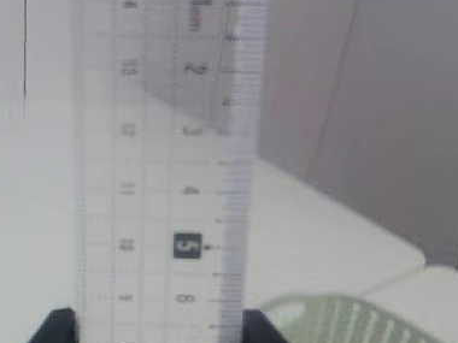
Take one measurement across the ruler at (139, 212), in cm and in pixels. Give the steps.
True size: about 3.0 cm
Edges: (78, 210), (247, 217)
Apparent size = sqrt((247 - 78)^2 + (217 - 210)^2) = 169 px
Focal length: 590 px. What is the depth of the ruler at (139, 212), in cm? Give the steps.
Depth = focal length * true size / apparent size = 590 * 3.0 / 169 = 10.5 cm
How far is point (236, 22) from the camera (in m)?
0.098
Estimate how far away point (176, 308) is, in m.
0.110
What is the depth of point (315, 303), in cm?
40.2
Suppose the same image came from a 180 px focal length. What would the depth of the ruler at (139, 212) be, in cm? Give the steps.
Depth = focal length * true size / apparent size = 180 * 3.0 / 169 = 3.2 cm
